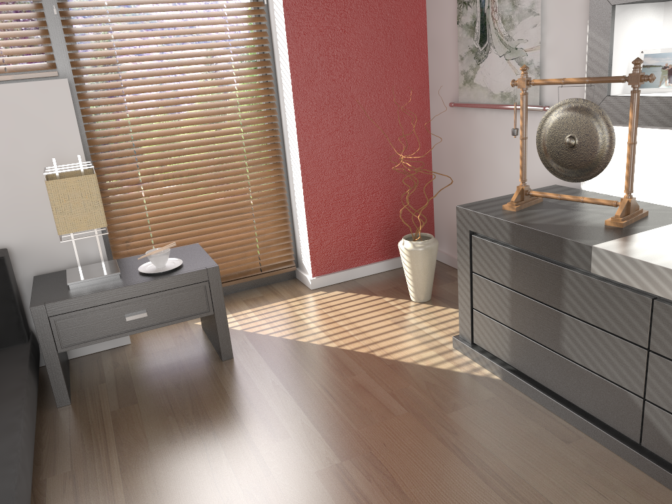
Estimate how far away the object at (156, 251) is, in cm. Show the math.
Edge pixels: (137, 258), (176, 245)
Physical span ≈ 16.5 cm
Apparent span = √((176 − 137)² + (258 − 245)²) = 41 px
Focal length ≈ 580 px
Distance = focal length × physical span / apparent span = 580 × 16.5 / 41 = 233.4 cm
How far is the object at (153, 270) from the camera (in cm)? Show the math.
Edge pixels: (138, 270), (182, 262)
Physical span ≈ 18.8 cm
Apparent span = √((182 − 138)² + (270 − 262)²) = 45 px
Distance = focal length × physical span / apparent span = 580 × 18.8 / 45 = 242.3 cm
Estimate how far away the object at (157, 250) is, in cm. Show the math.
Edge pixels: (137, 258), (176, 245)
Physical span ≈ 16.6 cm
Apparent span = √((176 − 137)² + (258 − 245)²) = 41 px
Distance = focal length × physical span / apparent span = 580 × 16.6 / 41 = 234.8 cm
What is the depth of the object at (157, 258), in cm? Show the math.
Edge pixels: (147, 256), (169, 256)
Physical span ≈ 9.3 cm
Apparent span = 169 − 147 = 22 px
Distance = focal length × physical span / apparent span = 580 × 9.3 / 22 = 245.2 cm
